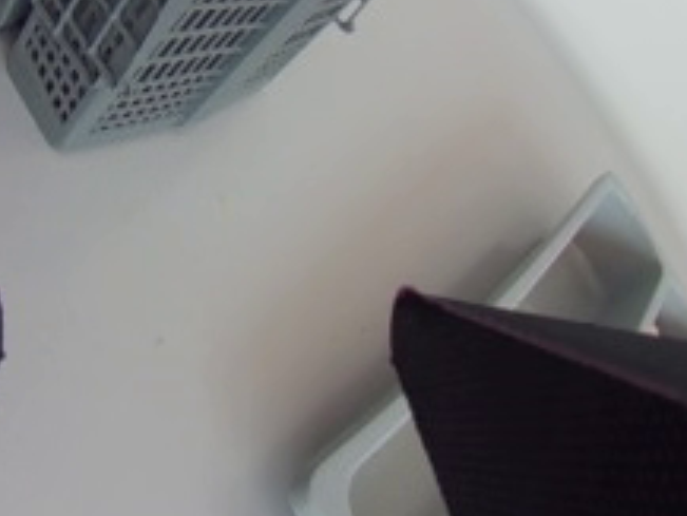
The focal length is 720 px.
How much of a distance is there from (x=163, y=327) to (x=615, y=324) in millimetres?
309

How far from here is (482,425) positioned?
8.7cm

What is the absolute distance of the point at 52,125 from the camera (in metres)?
0.260

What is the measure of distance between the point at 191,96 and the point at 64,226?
0.077 metres

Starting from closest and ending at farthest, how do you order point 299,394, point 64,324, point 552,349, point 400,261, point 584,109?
point 552,349, point 64,324, point 299,394, point 400,261, point 584,109

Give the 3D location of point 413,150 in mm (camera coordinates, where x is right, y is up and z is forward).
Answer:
(44, 66, 445)

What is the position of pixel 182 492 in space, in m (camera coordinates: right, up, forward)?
(-0.055, -0.086, 0.247)

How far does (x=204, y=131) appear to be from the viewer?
333mm

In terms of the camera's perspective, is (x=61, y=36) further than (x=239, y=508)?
No

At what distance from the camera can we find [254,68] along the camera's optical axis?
0.988 feet

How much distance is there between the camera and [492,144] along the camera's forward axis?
0.522 metres

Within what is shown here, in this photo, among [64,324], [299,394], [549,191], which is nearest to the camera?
[64,324]

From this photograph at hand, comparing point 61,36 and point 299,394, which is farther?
point 299,394

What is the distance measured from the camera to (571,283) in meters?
0.501

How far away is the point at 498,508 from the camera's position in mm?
85

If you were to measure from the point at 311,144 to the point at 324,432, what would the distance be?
15.6 centimetres

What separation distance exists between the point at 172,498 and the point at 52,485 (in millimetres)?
45

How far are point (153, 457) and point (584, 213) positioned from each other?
0.305 meters

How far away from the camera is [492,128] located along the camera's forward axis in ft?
1.748

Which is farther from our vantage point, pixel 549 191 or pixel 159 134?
pixel 549 191

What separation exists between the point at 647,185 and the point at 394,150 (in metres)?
0.425

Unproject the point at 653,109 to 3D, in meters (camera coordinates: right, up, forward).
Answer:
(0.339, 0.143, 0.716)

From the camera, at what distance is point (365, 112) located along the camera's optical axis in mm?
431
